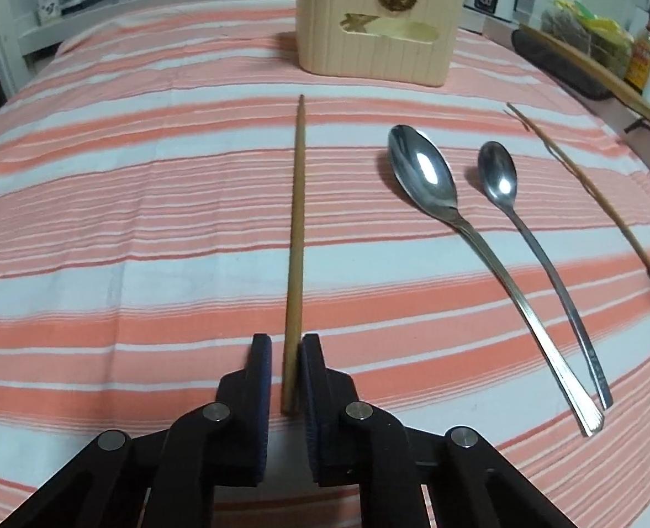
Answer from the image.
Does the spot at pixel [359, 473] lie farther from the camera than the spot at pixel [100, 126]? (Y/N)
N
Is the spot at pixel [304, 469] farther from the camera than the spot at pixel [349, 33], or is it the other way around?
the spot at pixel [349, 33]
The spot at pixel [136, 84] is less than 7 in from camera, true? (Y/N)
N
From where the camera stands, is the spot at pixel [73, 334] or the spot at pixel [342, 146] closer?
the spot at pixel [73, 334]
